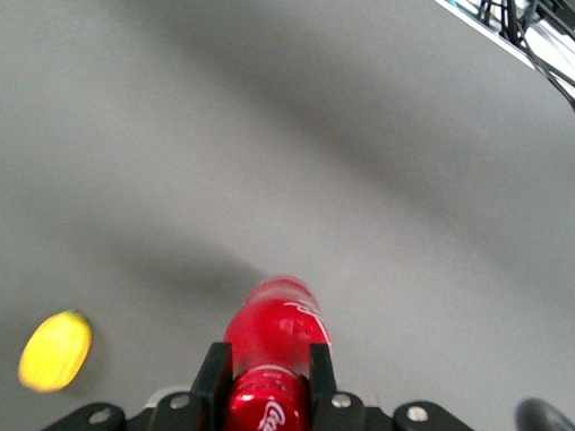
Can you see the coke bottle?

Yep

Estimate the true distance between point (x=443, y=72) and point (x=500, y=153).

10.5 centimeters

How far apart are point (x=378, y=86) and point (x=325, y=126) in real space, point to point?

7.0 centimeters

